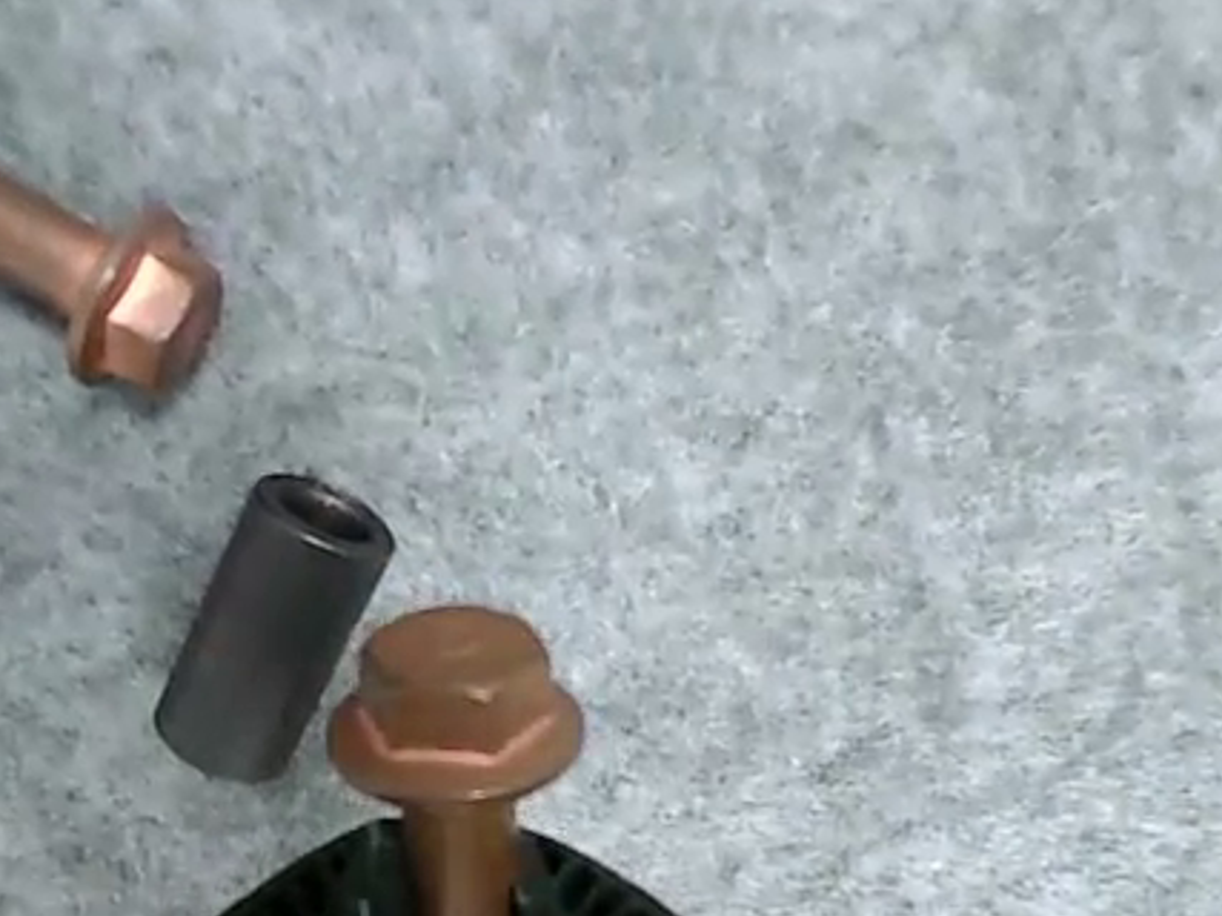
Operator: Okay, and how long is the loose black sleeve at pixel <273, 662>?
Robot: Roughly 38 mm.
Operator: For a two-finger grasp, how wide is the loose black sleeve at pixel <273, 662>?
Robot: Roughly 18 mm.
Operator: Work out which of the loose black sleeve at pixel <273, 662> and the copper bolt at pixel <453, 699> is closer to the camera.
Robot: The copper bolt.
